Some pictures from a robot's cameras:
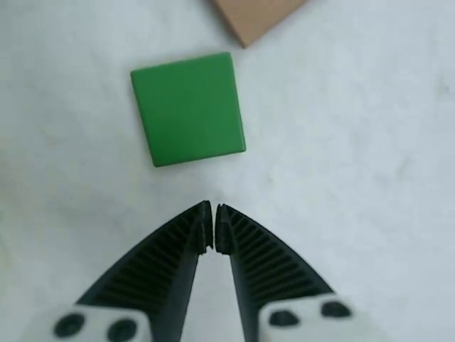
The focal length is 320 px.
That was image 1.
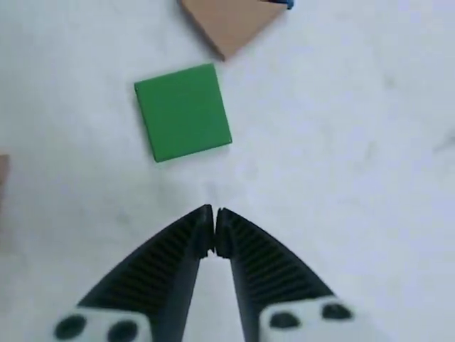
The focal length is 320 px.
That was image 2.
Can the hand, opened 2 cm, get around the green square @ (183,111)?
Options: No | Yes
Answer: No
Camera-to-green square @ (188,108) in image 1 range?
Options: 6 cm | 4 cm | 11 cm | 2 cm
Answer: 11 cm
